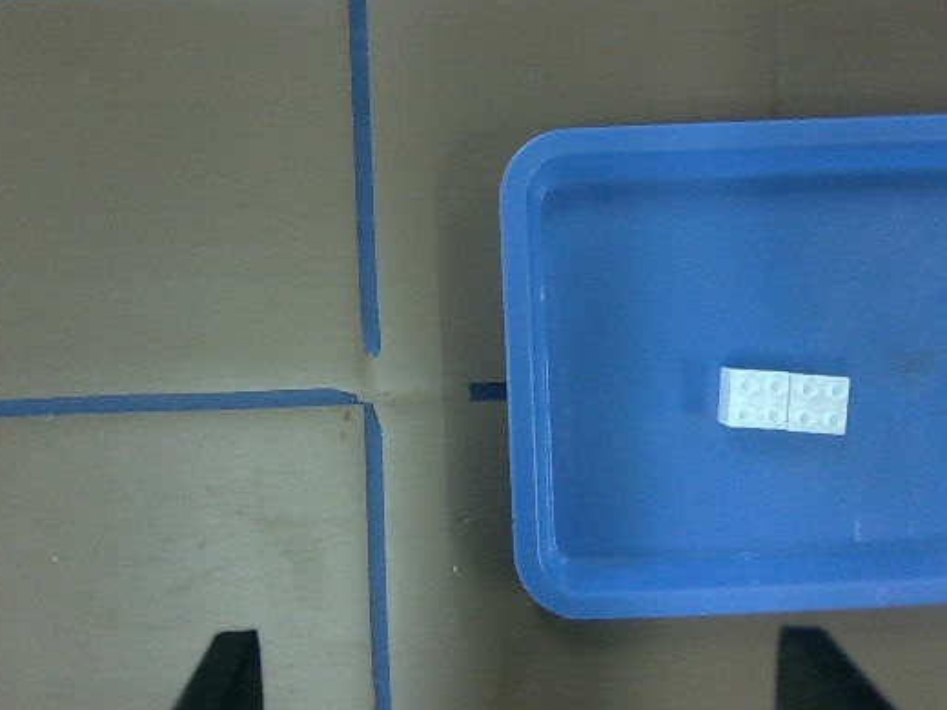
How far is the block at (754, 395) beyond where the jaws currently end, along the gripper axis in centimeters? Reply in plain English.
Around 30.5 centimeters forward.
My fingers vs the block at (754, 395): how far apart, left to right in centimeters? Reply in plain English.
It comes to 15.1 centimeters to the right.
